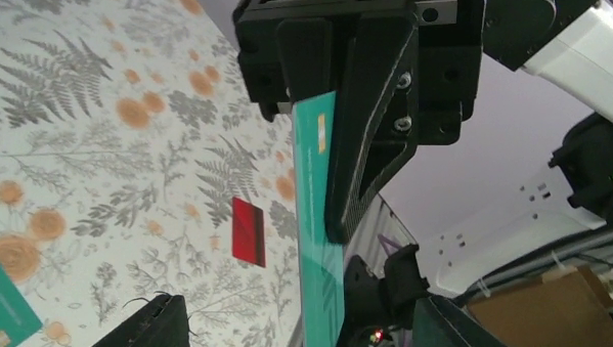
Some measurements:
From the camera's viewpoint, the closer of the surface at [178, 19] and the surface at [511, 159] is the surface at [178, 19].
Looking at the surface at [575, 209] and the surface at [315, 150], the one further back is the surface at [575, 209].
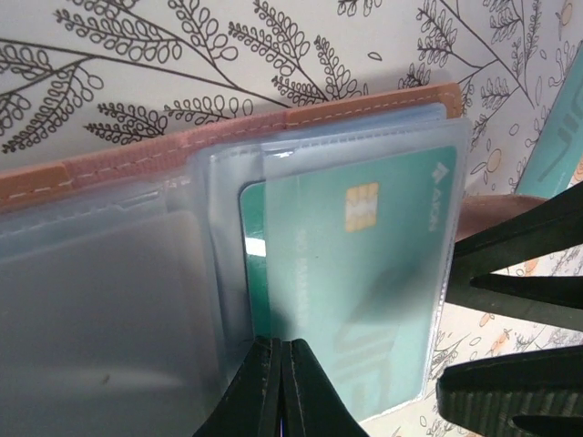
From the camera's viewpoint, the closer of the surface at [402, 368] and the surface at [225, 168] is the surface at [225, 168].
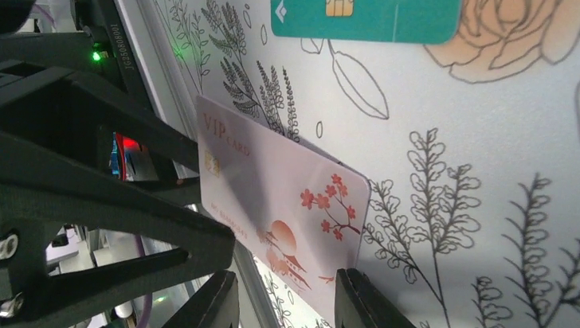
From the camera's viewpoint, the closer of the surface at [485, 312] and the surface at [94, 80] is the surface at [485, 312].
